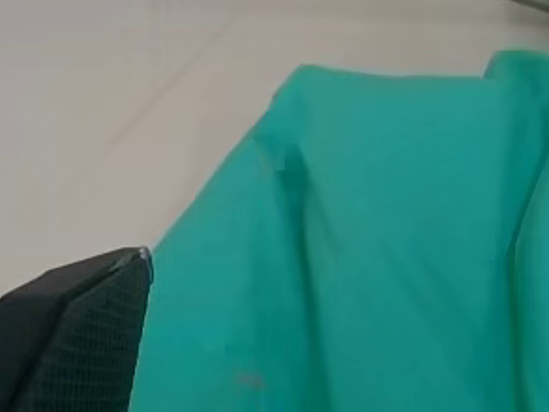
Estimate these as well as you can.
[INFO] more remote of the point at (283,272) and the point at (38,257): The point at (38,257)
[INFO] the point at (160,143) distance from the point at (315,390): 169 millimetres
[INFO] camera range to the point at (315,390): 241 millimetres
[INFO] front-most of the point at (160,143), the point at (40,257): The point at (40,257)
